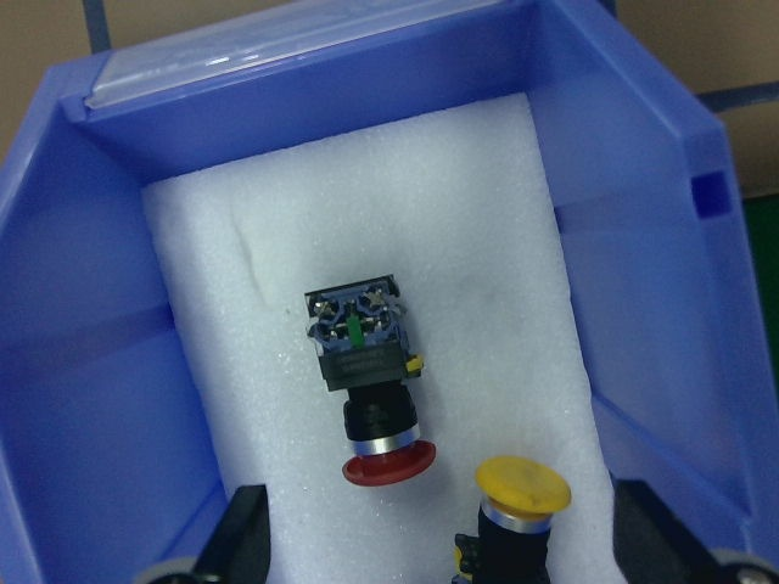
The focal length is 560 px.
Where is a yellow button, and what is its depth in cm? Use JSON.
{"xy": [523, 486], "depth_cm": 22.4}
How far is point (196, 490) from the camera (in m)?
0.232
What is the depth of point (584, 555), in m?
0.254
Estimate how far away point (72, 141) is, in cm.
20.5
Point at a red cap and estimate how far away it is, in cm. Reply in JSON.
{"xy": [398, 465], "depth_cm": 21.7}
